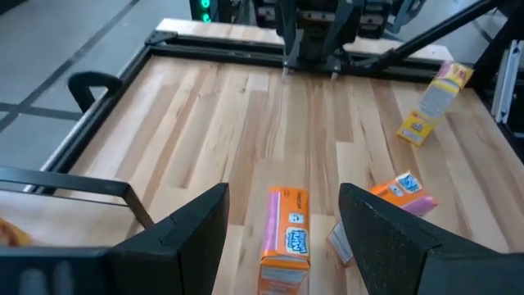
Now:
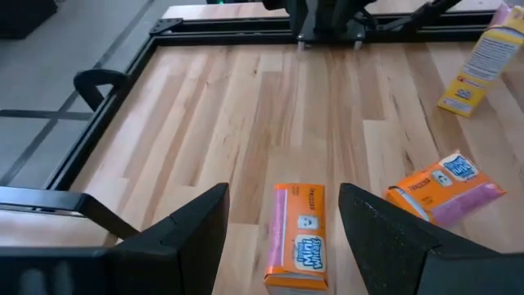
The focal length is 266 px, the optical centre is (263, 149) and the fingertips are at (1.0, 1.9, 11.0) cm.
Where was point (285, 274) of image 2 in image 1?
[277, 257]
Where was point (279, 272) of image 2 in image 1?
[273, 255]
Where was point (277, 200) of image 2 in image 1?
[271, 200]
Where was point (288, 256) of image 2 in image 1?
[281, 243]
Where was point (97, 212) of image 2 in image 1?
[129, 198]
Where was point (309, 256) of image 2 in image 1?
[296, 243]
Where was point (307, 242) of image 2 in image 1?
[295, 233]
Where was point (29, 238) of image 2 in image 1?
[58, 223]
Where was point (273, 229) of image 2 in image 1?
[268, 223]
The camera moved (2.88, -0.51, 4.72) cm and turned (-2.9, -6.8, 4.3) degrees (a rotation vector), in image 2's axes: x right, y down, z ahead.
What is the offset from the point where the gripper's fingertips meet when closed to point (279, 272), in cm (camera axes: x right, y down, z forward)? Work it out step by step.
In image 1: (273, 255)
Lens distortion: small
With the camera's turn undone = (273, 255) rotated by (2.9, 6.8, -4.3) degrees = (312, 239)
Parallax in x = 312 − 279 = 33 px
Pixels from centre = 312 − 263 = 49 px
Depth = (focal length × move right − pixels from centre × move ahead) ÷ parallax = (266 × 2.88 − 49 × 4.72) ÷ 33 = (766.08 − 231.28) ÷ 33 = 534.8 ÷ 33 = 16.2 cm
Right of the camera = (x − centre x) × depth ÷ focal length = (279 − 263) × 16.2 ÷ 266 = 1.0 cm
Down from the camera = (y − centre y) × depth ÷ focal length = (272 − 149) × 16.2 ÷ 266 = 7.5 cm
From the fingertips = (right, down, depth) − fingertips = (1.0, 7.5, 16.2) − (1.0, 1.9, 11.0) = (0.0, 5.6, 5.2) cm
Between the fingers? no
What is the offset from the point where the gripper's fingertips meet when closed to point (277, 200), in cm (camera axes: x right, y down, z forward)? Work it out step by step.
In image 1: (271, 200)
Lens distortion: small
With the camera's turn undone = (271, 200) rotated by (2.9, 6.8, -4.3) degrees = (306, 185)
Parallax in x = 306 − 277 = 29 px
Pixels from centre = 306 − 263 = 43 px
Depth = (focal length × move right − pixels from centre × move ahead) ÷ parallax = (266 × 2.88 − 43 × 4.72) ÷ 29 = (766.08 − 202.96) ÷ 29 = 563.12 ÷ 29 = 19.4 cm
Right of the camera = (x − centre x) × depth ÷ focal length = (277 − 263) × 19.4 ÷ 266 = 1.0 cm
Down from the camera = (y − centre y) × depth ÷ focal length = (200 − 149) × 19.4 ÷ 266 = 3.7 cm
From the fingertips = (right, down, depth) − fingertips = (1.0, 3.7, 19.4) − (1.0, 1.9, 11.0) = (0.0, 1.8, 8.4) cm
Between the fingers? no
